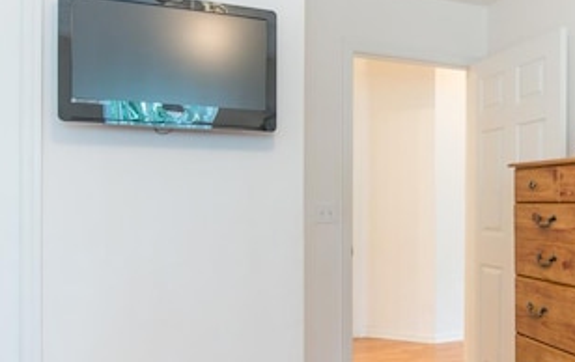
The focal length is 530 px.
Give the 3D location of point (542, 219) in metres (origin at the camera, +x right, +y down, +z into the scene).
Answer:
(1.02, 0.15, 1.97)

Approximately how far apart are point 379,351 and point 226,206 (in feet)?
9.11

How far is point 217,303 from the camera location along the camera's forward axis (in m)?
2.05

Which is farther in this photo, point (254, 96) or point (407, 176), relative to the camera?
point (407, 176)

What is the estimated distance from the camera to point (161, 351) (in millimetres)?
1999

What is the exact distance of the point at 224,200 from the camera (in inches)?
81.7

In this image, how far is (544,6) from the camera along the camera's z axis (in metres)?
2.70

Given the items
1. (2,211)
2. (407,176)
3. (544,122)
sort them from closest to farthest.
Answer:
1. (2,211)
2. (544,122)
3. (407,176)

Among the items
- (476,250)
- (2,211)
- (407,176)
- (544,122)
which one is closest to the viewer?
(2,211)

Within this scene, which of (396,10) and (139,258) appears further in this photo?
(396,10)

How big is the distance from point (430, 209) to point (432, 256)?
420 millimetres

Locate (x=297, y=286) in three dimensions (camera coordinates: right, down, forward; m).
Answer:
(0.05, 0.42, 2.11)

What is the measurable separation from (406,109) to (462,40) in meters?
1.61

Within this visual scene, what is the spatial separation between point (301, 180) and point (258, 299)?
1.62 ft

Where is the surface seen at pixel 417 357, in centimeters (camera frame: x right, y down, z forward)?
(105, 142, 405)

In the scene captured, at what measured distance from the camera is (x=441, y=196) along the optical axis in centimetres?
457

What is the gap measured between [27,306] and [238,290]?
0.68 m

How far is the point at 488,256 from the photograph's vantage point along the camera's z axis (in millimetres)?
2964

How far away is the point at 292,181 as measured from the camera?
212 cm

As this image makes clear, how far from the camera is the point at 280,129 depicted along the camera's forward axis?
212 centimetres

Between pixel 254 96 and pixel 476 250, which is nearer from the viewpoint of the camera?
pixel 254 96

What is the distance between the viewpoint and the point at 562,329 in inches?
71.1

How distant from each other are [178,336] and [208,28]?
1.11 metres
